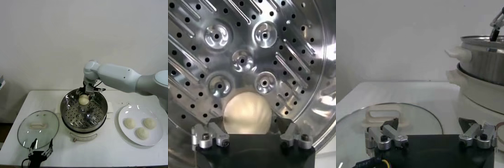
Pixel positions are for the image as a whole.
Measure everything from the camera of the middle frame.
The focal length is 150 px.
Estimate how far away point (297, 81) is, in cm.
24.7
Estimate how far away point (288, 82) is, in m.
0.244
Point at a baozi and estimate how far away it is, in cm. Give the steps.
Pixel: (246, 114)
Edges: (224, 112), (272, 113)
Size in the image = sqrt((272 - 224)^2 + (113 - 112)^2) = 48 px
Actual size ≈ 7.7 cm
Distance = focal length * actual size / size in the image = 150 * 7.7 / 48 = 24.1 cm
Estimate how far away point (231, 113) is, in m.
0.235
